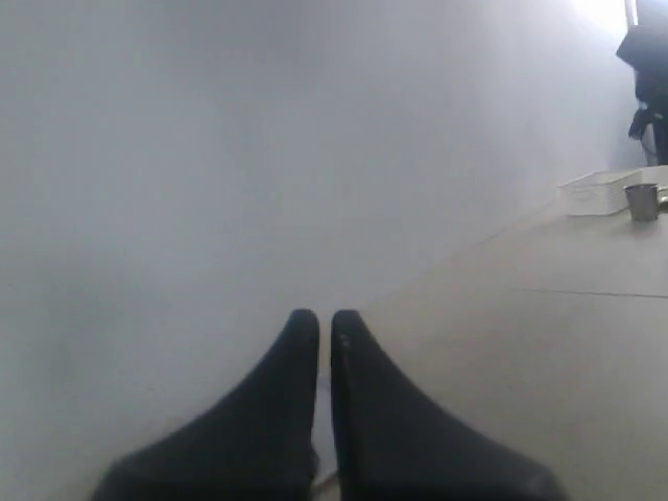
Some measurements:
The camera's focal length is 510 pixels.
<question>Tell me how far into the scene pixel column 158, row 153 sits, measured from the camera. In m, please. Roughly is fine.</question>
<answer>Maybe 0.73 m.</answer>
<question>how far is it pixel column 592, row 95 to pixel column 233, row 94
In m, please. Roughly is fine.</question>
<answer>roughly 1.34 m</answer>
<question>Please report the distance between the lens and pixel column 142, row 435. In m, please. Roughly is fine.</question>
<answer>Roughly 0.72 m from the viewpoint.</answer>
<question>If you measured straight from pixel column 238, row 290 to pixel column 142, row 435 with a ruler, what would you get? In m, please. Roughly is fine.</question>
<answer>Best guess: 0.24 m.</answer>
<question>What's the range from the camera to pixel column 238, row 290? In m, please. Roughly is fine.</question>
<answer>Pixel column 238, row 290 sits about 0.82 m away.</answer>
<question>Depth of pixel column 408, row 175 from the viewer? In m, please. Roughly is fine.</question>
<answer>1.10 m.</answer>
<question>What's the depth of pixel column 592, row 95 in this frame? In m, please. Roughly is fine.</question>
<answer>About 1.68 m from the camera.</answer>
